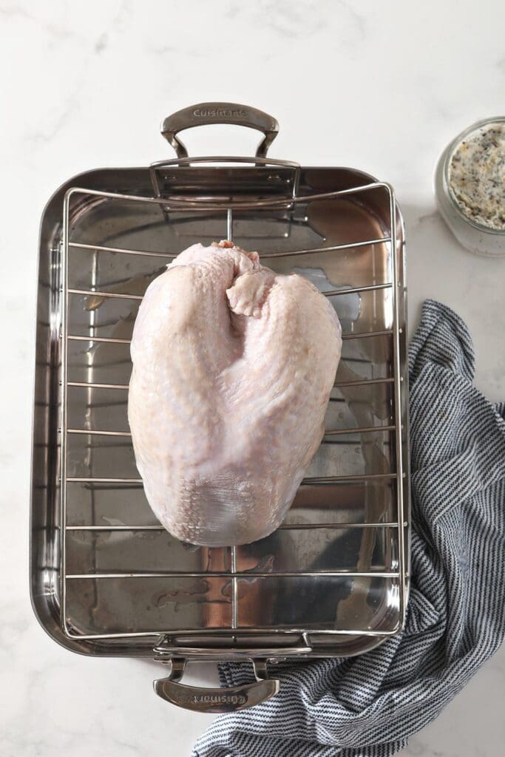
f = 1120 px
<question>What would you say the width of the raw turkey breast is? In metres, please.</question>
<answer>Just about 0.150 metres.</answer>
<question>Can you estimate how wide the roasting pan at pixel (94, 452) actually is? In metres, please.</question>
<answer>0.334 metres</answer>
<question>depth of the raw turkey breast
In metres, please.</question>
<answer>Roughly 0.853 metres.</answer>
